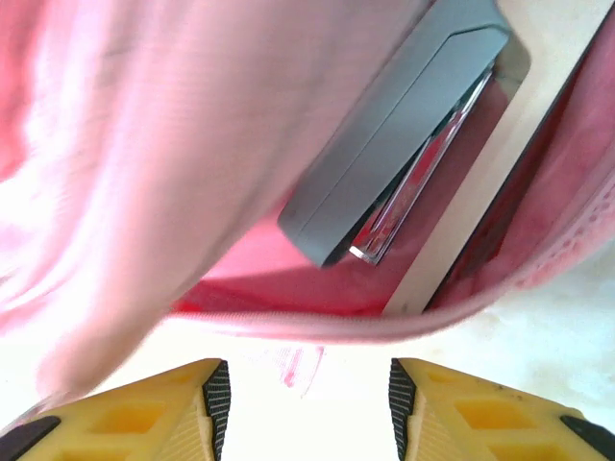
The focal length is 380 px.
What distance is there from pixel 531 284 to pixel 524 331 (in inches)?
0.85

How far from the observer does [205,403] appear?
0.253ft

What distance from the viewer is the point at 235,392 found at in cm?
20.5

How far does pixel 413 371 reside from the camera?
0.081 metres

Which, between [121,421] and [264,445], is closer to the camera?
[121,421]

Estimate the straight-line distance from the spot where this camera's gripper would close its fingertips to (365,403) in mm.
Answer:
107

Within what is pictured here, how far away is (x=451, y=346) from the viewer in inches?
6.96

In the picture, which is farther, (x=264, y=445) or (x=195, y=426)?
(x=264, y=445)

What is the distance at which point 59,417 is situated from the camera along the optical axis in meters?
0.064

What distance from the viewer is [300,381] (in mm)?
196

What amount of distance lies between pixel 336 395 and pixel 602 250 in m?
0.138

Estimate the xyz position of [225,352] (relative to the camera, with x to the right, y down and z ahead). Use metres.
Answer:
(-0.046, 0.066, 0.209)

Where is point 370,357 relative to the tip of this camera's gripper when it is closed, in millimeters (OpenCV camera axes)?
(30, 26, 94)

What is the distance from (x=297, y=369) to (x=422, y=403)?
136 millimetres

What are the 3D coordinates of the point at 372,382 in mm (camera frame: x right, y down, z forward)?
(32, 73, 185)

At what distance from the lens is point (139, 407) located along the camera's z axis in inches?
2.81

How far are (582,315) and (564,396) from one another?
1.41 inches

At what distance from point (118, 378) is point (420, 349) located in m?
0.179

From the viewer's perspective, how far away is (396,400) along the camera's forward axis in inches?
3.50

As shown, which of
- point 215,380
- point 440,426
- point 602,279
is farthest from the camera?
point 602,279

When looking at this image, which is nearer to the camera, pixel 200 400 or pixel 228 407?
pixel 200 400

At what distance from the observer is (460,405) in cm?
7.0

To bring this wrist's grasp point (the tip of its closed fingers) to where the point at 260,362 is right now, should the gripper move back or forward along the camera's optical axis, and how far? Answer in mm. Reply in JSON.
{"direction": "forward", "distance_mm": 109}

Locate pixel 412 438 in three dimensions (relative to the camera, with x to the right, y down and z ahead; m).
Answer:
(0.021, 0.041, 0.075)

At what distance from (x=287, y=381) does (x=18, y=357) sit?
0.193m

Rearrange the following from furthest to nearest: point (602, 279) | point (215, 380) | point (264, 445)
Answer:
point (264, 445), point (602, 279), point (215, 380)

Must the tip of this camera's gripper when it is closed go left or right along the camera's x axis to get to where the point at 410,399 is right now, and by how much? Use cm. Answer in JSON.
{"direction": "right", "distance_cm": 2.0}
